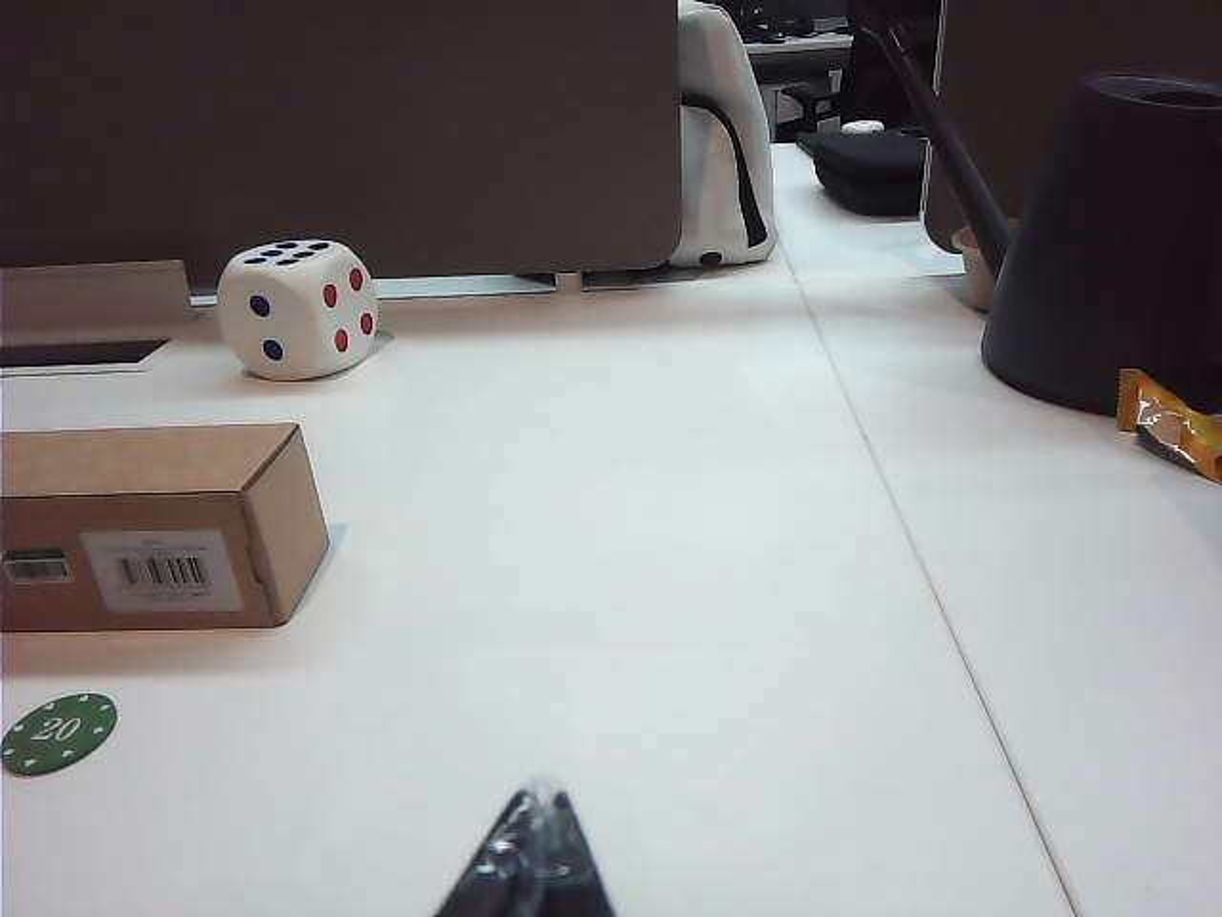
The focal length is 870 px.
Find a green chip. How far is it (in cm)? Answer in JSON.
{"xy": [58, 730], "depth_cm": 32.4}
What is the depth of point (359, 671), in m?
0.346
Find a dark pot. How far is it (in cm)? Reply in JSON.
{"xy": [1108, 230], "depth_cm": 48.0}
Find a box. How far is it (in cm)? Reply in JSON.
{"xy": [155, 526], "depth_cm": 35.2}
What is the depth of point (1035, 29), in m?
0.629
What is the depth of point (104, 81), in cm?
68.6
